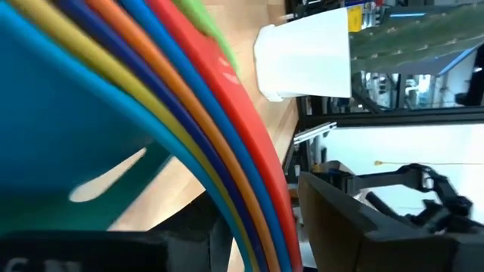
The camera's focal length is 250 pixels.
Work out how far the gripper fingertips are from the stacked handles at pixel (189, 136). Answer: Something like 55 millimeters.
